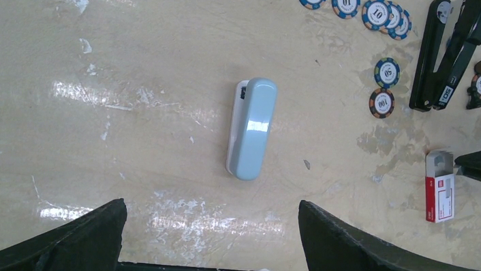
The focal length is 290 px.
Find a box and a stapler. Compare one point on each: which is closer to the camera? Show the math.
Box: pixel (439, 158), depth ≈ 41.5 cm
Stapler: pixel (458, 20), depth ≈ 35.8 cm
Depths: 35.8 < 41.5
Closer: stapler
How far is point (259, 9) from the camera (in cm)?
32.7
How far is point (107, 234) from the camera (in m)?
0.122
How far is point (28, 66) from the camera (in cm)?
27.0
